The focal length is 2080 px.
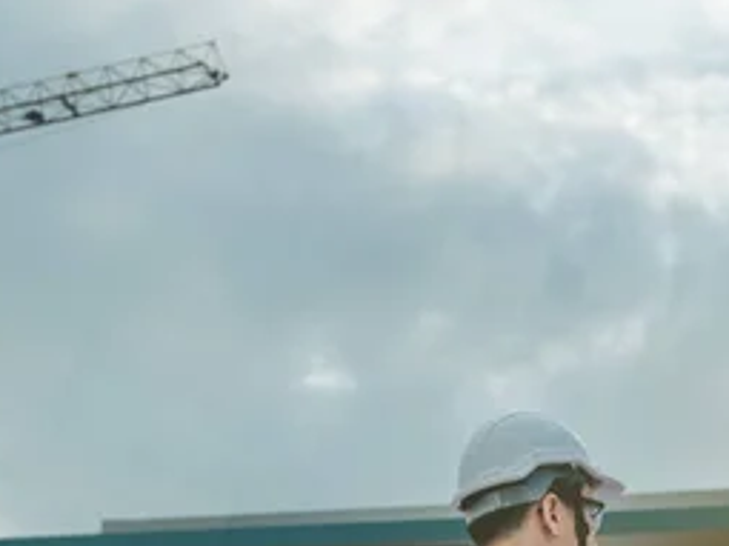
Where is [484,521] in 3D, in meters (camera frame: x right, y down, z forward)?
(0.18, 0.38, 3.20)

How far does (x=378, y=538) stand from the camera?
38555mm

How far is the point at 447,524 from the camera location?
1488 inches

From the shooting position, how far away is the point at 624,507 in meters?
37.0

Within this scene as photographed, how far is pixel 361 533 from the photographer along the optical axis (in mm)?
38809

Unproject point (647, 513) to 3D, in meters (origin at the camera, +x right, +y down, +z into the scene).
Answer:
(5.01, 4.25, 36.76)

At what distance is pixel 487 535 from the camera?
3210 mm

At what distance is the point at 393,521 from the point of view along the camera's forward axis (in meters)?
39.0

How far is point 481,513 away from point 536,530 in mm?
88

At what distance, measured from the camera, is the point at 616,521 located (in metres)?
36.0

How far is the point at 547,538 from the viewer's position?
317 cm

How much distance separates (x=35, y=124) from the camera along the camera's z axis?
3014 inches

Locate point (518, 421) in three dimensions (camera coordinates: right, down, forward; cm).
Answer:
(24, 23, 320)
